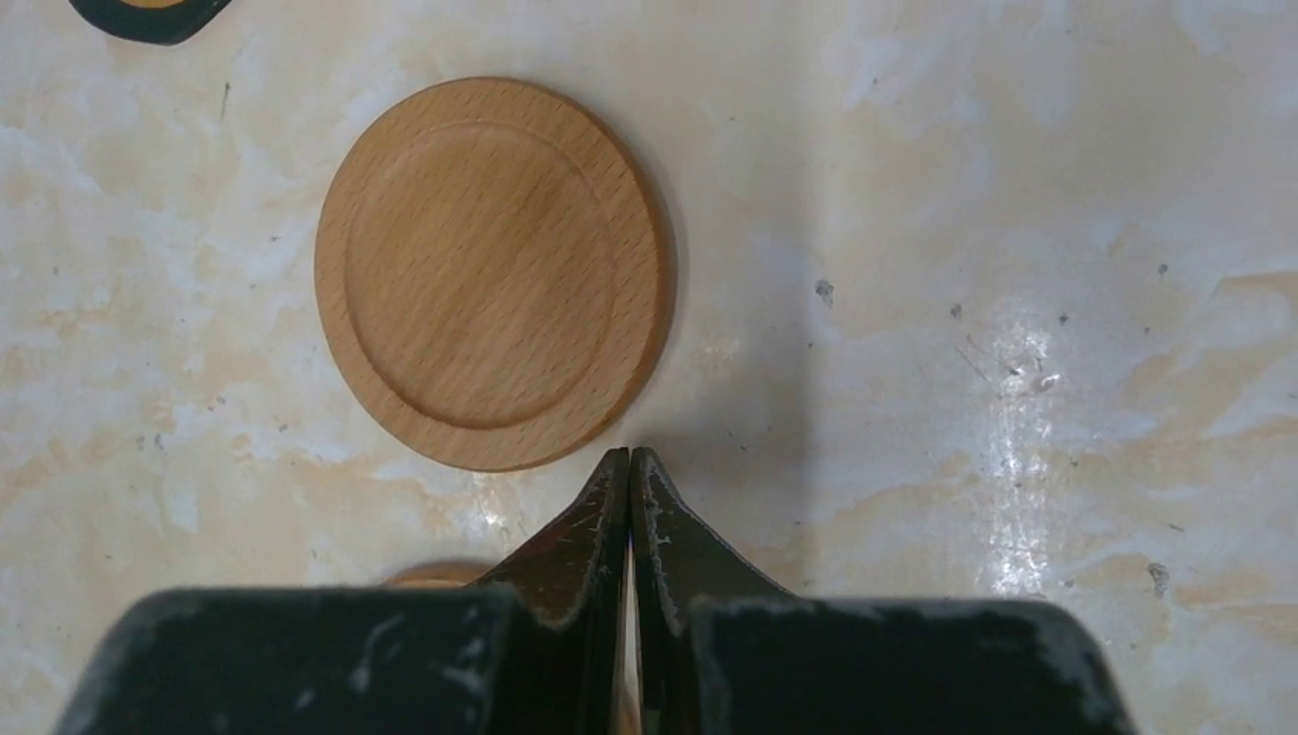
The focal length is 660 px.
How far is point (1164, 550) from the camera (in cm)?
12.5
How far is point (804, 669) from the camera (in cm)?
3.1
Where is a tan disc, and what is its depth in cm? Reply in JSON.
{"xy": [498, 279], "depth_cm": 15.2}
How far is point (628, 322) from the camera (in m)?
0.144
